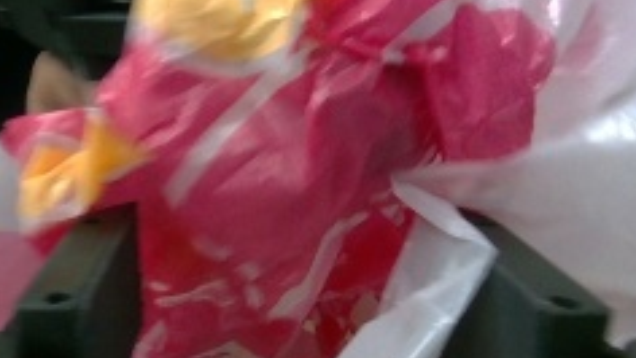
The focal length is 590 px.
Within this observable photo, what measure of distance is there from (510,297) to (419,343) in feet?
0.051

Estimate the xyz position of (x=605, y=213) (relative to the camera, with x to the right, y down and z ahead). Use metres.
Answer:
(0.061, 0.008, 0.137)

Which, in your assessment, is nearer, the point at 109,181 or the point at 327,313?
the point at 109,181

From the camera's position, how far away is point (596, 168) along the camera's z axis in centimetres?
13.1

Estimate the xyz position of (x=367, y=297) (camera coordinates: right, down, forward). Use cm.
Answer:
(1.2, 3.0, 14.9)

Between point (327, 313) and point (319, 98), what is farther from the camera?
point (327, 313)

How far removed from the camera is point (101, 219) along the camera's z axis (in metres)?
0.103

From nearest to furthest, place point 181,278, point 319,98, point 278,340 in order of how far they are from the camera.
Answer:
point 319,98, point 181,278, point 278,340

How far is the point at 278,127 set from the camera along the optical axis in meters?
0.103

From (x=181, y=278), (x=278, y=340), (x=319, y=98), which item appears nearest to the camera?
(x=319, y=98)

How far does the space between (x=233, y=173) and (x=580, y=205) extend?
0.252ft

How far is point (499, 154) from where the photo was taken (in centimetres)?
12.1

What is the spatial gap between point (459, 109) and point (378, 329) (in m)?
0.042

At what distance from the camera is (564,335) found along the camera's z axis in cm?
8.3

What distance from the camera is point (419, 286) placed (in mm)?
108

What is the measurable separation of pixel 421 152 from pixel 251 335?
63mm

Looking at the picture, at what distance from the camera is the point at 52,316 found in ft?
0.235

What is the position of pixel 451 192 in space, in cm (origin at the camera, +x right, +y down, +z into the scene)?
(2.6, 0.3, 12.2)

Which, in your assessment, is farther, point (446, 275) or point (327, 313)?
point (327, 313)

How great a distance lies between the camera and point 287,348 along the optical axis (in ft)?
0.507

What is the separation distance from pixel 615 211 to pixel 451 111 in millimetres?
52

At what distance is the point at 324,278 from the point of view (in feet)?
0.457
